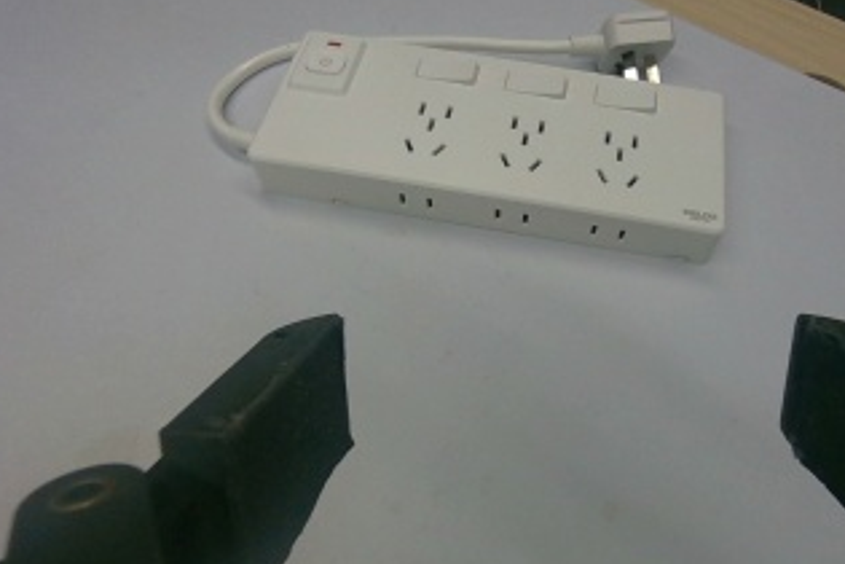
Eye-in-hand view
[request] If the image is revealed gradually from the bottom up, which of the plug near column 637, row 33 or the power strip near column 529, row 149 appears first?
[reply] the power strip
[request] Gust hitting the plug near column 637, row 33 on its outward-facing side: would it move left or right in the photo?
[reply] left
